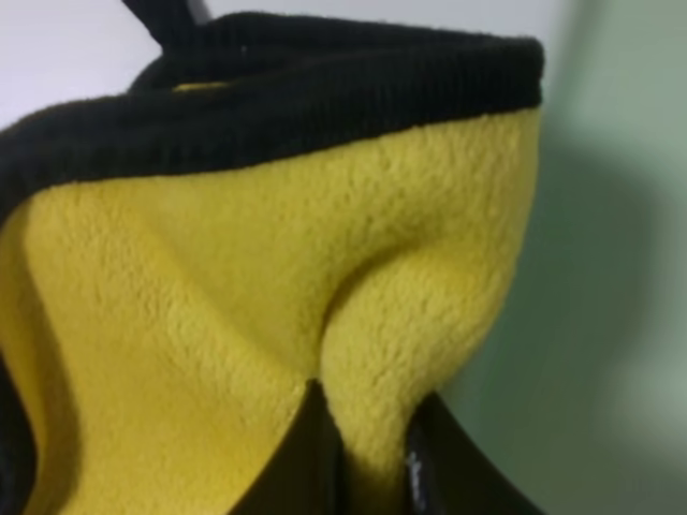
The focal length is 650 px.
Operator: Estimate the true distance between the spot at pixel <583, 315> and the spot at pixel <661, 64>.
[1] 1 cm
[2] 4 cm
[3] 2 cm
[4] 6 cm
Robot: 4
Operator: Along the viewing direction, how far away is the spot at pixel <28, 33>?
[1] 9 cm
[2] 69 cm
[3] 18 cm
[4] 35 cm
Robot: 3
Operator: Give the depth of the spot at pixel <509, 362> relative to the camera.
[1] 29 cm
[2] 52 cm
[3] 16 cm
Robot: 3
Operator: the depth at the spot at pixel <630, 366>?
[1] 16 cm
[2] 25 cm
[3] 7 cm
[4] 10 cm
Robot: 1
Operator: Are the camera and the spot at pixel <669, 157> separated by more than 30 cm?
[1] No
[2] Yes
Robot: 1
Operator: What's the depth to the spot at pixel <661, 64>?
[1] 4 cm
[2] 8 cm
[3] 16 cm
[4] 2 cm
Robot: 3
